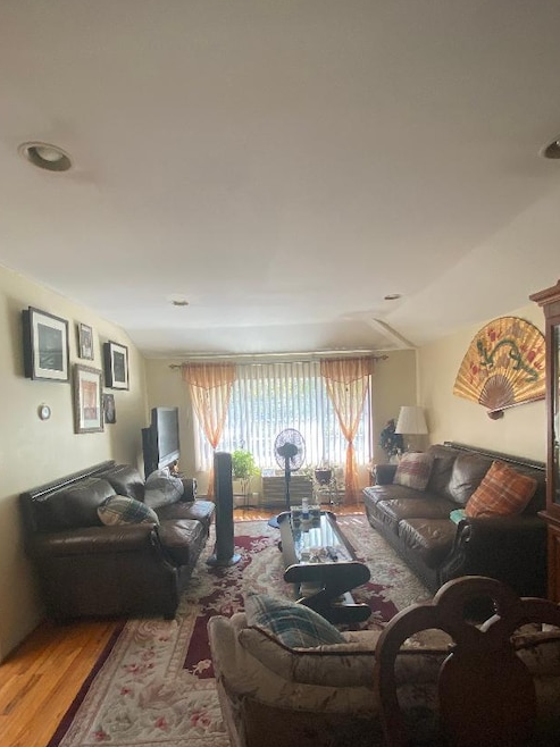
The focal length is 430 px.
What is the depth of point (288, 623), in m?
1.386
